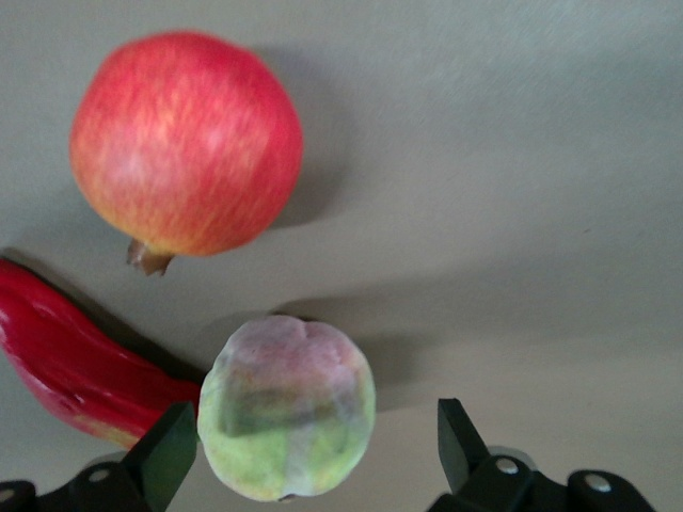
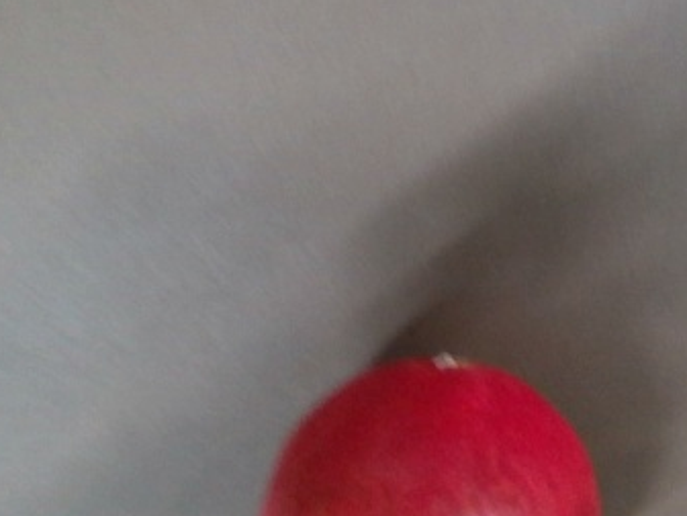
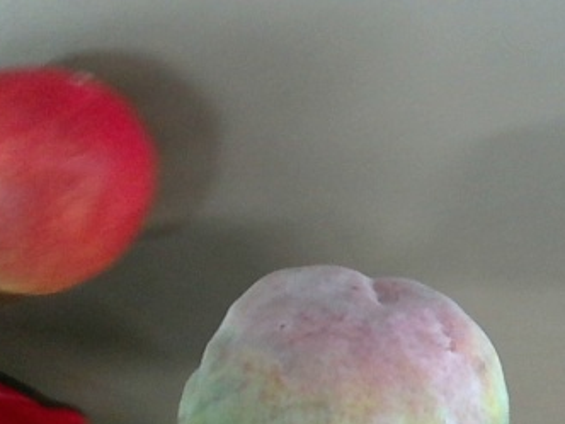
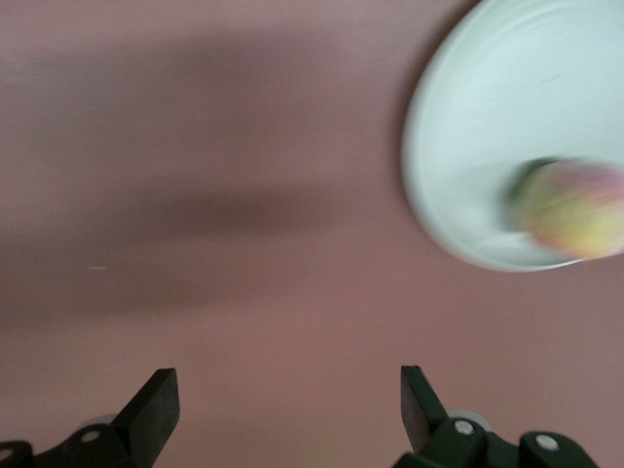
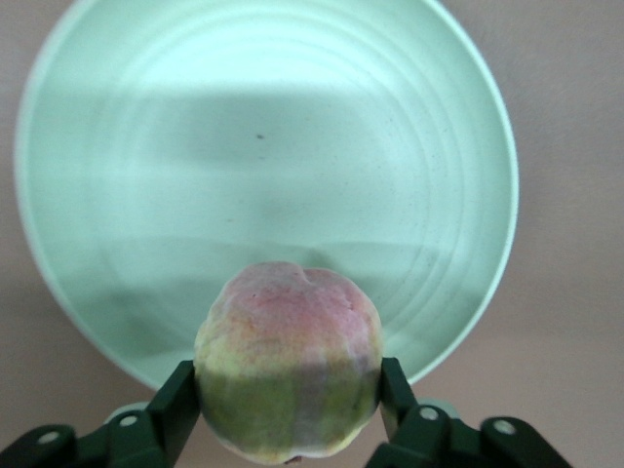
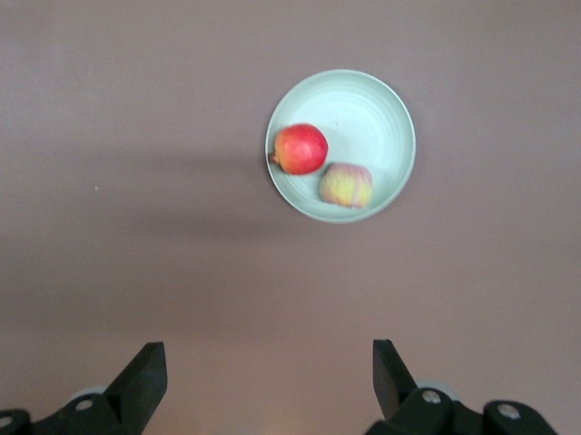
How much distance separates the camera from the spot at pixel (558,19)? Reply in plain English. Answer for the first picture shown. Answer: I'd estimate 16.4 centimeters.
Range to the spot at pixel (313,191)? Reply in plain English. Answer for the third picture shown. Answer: Maybe 27.1 centimeters.
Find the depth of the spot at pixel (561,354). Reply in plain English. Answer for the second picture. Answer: The depth is 18.9 centimeters.
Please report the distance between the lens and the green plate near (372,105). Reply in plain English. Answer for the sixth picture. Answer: The green plate near (372,105) sits about 52.7 centimeters away.
